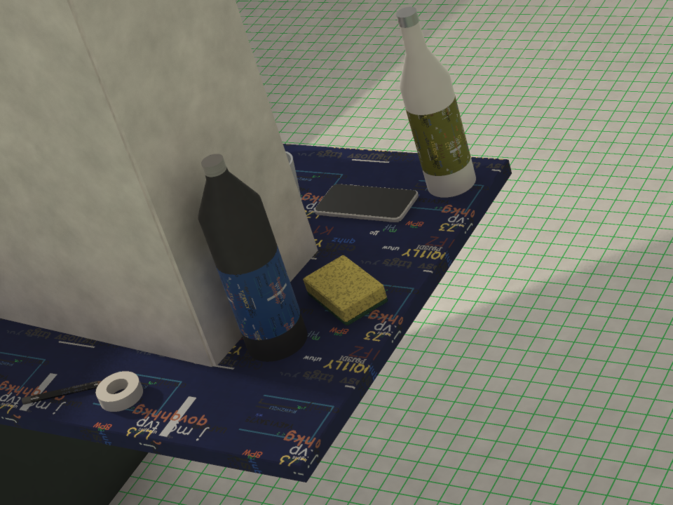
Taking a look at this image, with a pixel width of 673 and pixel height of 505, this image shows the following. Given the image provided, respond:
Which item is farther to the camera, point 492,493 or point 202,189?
point 492,493

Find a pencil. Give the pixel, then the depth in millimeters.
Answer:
(60, 392), 2382 millimeters

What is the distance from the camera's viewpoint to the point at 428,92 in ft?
7.976

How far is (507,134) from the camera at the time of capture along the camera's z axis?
13.427 feet

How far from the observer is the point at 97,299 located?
240.4 cm

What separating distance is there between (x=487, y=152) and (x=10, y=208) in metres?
1.874

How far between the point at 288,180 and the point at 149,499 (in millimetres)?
1146

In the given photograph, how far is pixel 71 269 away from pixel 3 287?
18.6cm

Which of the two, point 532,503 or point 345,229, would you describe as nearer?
point 345,229

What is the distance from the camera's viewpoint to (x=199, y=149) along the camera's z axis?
7.395ft

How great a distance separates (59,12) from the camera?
2.042 meters

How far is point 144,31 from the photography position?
2.132m

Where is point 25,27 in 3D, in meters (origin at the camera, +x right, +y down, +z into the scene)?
(-0.389, -0.281, 2.097)

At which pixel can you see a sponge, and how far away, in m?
[345,290], 2.364 m

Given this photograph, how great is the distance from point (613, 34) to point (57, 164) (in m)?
2.403

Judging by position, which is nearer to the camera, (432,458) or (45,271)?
(45,271)

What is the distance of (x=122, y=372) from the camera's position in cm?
236.5

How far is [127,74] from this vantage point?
2.117 metres

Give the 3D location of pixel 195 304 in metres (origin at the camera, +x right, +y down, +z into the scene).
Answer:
(-0.192, 0.071, 2.294)
